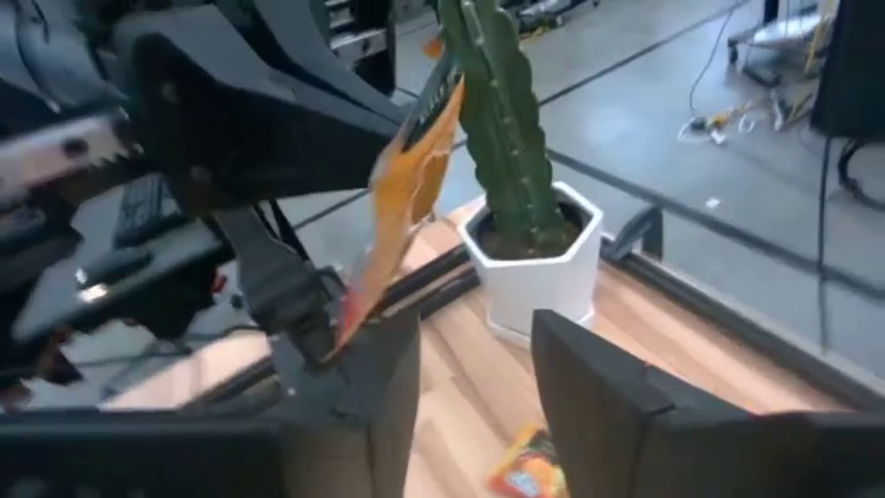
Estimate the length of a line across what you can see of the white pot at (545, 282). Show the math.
Real span ≈ 12.0 cm
Edge pixels: (483, 282), (599, 245)
Span in the image = sqrt((599 - 483)^2 + (282 - 245)^2) = 122 px
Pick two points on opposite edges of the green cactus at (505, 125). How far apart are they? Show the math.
Real span ≈ 6.0 cm
Edge pixels: (468, 135), (538, 117)
Span in the image = sqrt((538 - 468)^2 + (135 - 117)^2) = 72 px
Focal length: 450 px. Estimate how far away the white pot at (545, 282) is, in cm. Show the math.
Distance = focal length * real span / span in the image = 450 * 12.0 / 122 = 44.3 cm
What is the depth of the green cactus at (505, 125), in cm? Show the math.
Distance = focal length * real span / span in the image = 450 * 6.0 / 72 = 37.5 cm
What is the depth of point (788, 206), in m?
1.689
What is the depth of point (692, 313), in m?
0.482
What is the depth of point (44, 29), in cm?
15.1
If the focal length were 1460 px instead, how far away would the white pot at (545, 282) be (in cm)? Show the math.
Distance = focal length * real span / span in the image = 1460 * 12.0 / 122 = 143.6 cm
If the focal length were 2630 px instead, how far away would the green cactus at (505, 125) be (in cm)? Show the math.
Distance = focal length * real span / span in the image = 2630 * 6.0 / 72 = 219.2 cm
